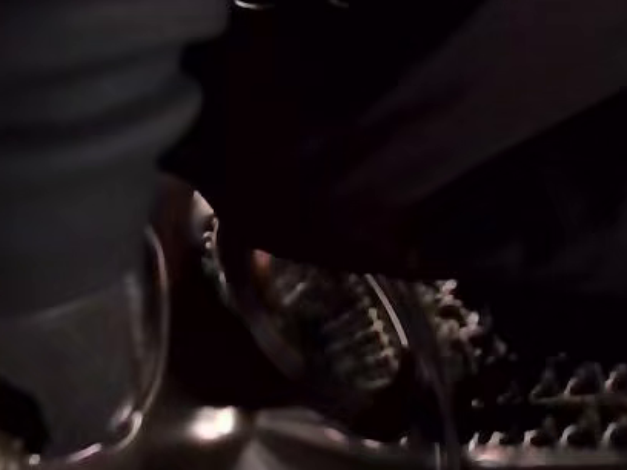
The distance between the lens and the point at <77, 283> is 7.1 cm.
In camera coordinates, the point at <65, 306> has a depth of 7.3 cm.
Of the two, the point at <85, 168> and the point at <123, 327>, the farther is the point at <123, 327>.
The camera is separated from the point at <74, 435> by 9.2 cm.
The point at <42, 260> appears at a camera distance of 6.5 cm.
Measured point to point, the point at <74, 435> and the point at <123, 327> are 2.9 cm apart.
